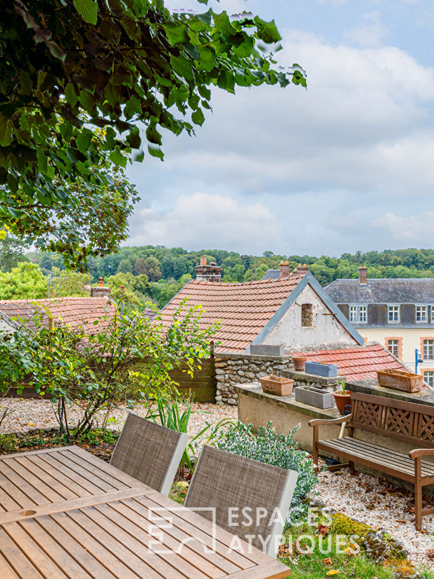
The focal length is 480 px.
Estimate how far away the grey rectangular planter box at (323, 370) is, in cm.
570.3
